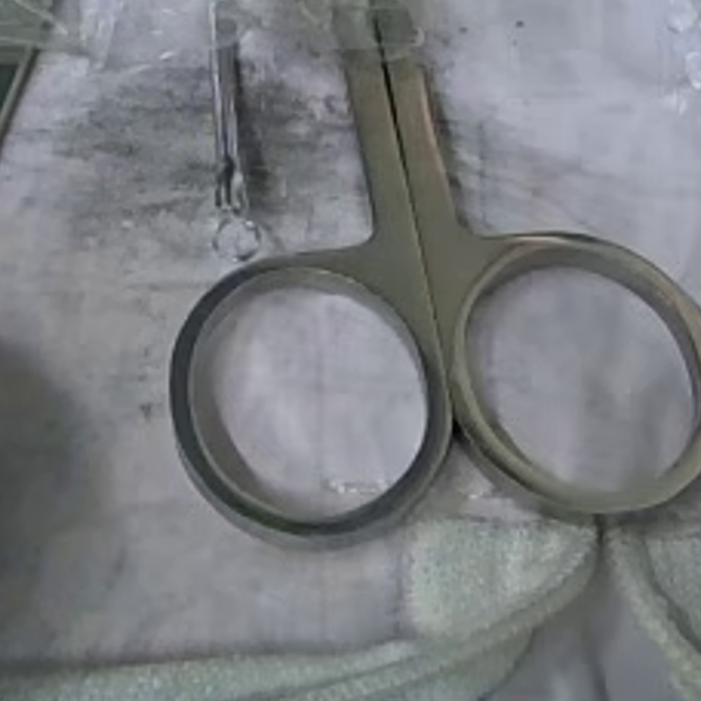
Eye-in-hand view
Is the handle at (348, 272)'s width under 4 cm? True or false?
True.
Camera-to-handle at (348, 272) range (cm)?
10
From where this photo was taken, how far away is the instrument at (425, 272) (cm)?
10
